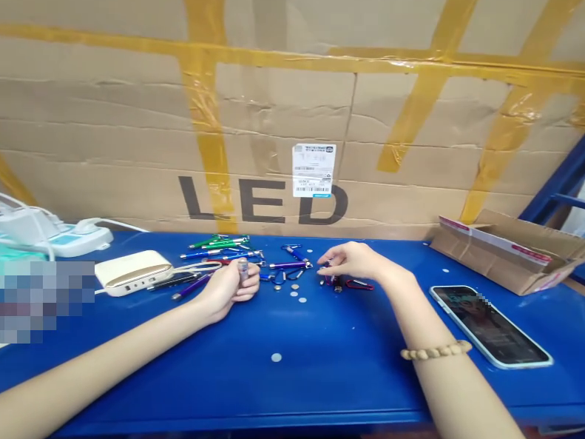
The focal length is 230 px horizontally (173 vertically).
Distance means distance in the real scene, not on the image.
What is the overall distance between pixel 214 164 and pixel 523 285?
588mm

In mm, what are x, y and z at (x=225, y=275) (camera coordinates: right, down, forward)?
(-83, 95, 296)

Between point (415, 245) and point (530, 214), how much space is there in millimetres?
264

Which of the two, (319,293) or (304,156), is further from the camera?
(304,156)

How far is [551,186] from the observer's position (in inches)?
17.32

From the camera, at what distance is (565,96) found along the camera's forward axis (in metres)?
0.356

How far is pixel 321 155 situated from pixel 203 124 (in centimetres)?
20.2

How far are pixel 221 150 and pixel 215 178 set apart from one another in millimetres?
72

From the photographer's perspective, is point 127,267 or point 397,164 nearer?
point 127,267

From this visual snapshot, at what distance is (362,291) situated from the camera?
351mm

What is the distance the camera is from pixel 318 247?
48.0 centimetres

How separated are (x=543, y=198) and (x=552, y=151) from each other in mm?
126

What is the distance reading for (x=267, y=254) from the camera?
44.6 centimetres

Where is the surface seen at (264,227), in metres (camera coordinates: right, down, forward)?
(-0.059, 0.026, 0.522)

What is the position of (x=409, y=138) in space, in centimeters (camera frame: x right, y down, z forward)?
(20.0, -18.2, 39.7)

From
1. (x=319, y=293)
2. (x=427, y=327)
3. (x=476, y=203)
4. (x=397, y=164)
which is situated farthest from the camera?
(x=476, y=203)

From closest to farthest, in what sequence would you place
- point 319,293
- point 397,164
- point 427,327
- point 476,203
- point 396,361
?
point 427,327
point 396,361
point 319,293
point 397,164
point 476,203

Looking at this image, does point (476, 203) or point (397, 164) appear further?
point (476, 203)

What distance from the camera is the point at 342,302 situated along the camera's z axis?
0.327 meters

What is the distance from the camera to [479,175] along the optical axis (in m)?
0.440

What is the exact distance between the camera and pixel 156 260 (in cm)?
38.2

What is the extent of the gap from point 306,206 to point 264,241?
13.6 centimetres

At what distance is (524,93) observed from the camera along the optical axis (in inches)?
14.03
